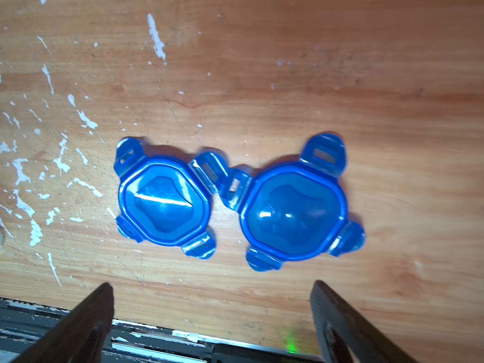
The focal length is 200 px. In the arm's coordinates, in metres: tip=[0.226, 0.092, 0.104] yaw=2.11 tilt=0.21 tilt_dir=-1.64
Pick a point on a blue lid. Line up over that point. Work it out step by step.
Blue lid: at (290, 207)
Where the gripper would land: (231, 203)
Gap right in the image ≈ 0.049 m
Gap up in the image ≈ 0.001 m
Image right, in the arm's axes = (cos(yaw), sin(yaw)) = (cos(2.11), sin(2.11)) = (-0.513, 0.858)
Image up, in the arm's axes = (-sin(yaw), cos(yaw)) = (-0.858, -0.513)
Move = gap right · image right + gap up · image up = 0.049 · (-0.513, 0.858) + 0.001 · (-0.858, -0.513) = (-0.026, 0.042) m
Target = tip + move = (0.226, 0.092) + (-0.026, 0.042) = (0.200, 0.134) m
Distance to move = √((-0.026)² + 0.042²) = 0.049 m
Lined up to begin with (within 0.02 m)? 0.049 ≥ 0.02, so no
